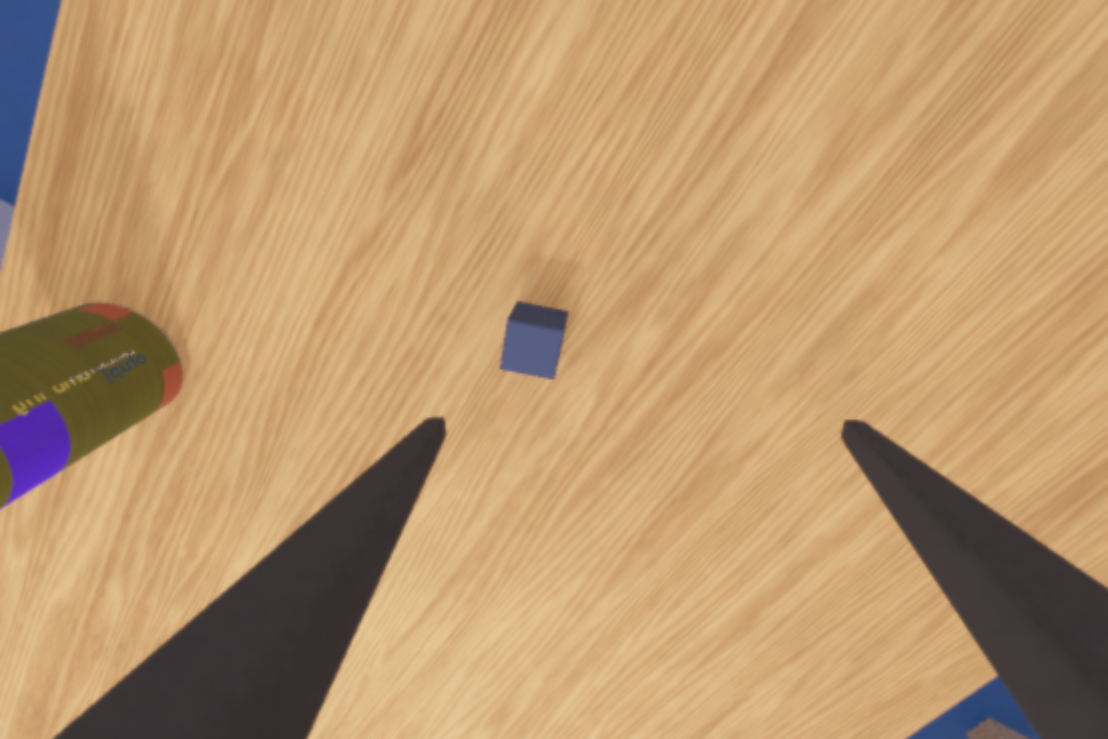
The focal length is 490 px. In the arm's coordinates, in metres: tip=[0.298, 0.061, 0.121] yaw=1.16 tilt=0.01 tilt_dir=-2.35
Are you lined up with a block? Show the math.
Block: at (532, 340)
Going straight down, the gripper lands at: (630, 295)
Offset right in the image ≈ -0.039 m
Offset up in the image ≈ -0.011 m
Image right, in the arm's axes = (cos(yaw), sin(yaw)) = (cos(1.16), sin(1.16)) = (0.399, 0.917)
Image up, in the arm's axes = (-sin(yaw), cos(yaw)) = (-0.917, 0.399)
Move = offset right * image right + offset up * image up = -0.039 * (0.399, 0.917) + (-0.011) * (-0.917, 0.399) = (-0.005, -0.040) m
Goal = tip + move = (0.298, 0.061) + (-0.005, -0.040) = (0.293, 0.021) m
Length of the move = sqrt((-0.005)^2 + (-0.040)^2) = 0.040 m
Lined up (within 0.02 m)? 0.040 >= 0.02, so no
